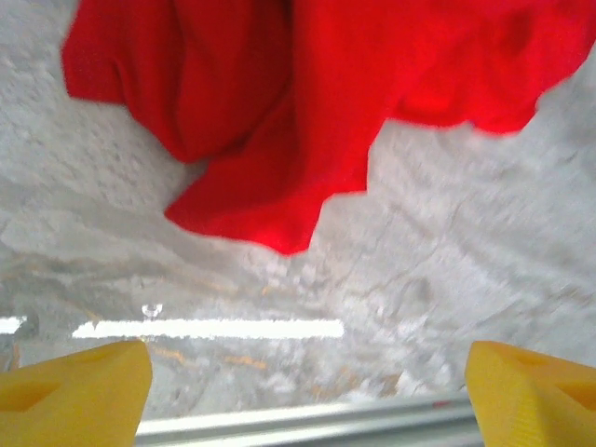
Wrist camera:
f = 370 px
The cloth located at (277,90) — how much sideways and how much up or down to line up (m)? Use signs: + is right and up.
(-0.013, 0.056)

How much further along its pointing direction must the tool tip go to reach the level of the cloth (m)?
0.093

